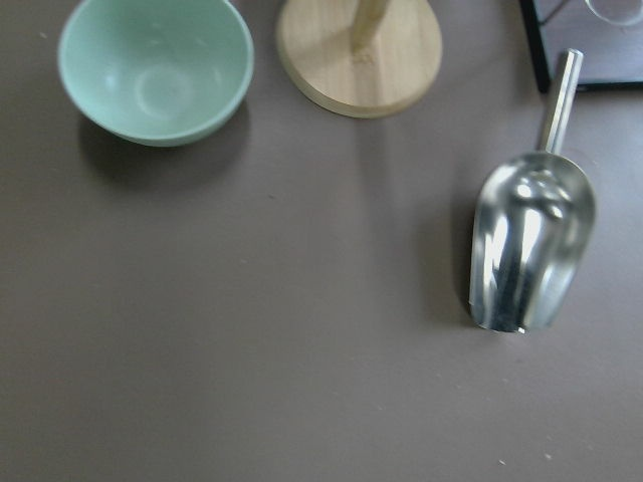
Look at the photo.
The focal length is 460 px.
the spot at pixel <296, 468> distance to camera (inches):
13.5
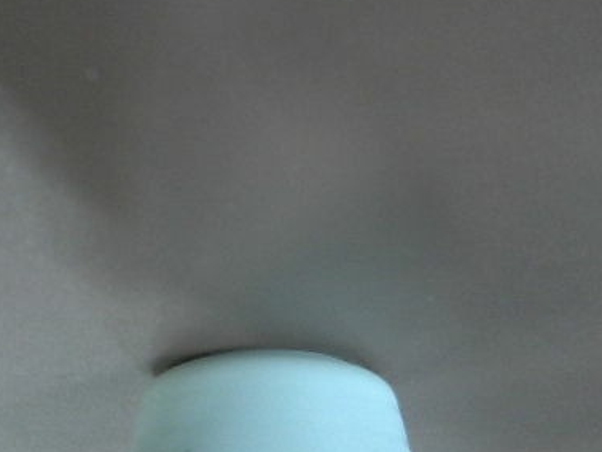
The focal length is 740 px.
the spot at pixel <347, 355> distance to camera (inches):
6.4
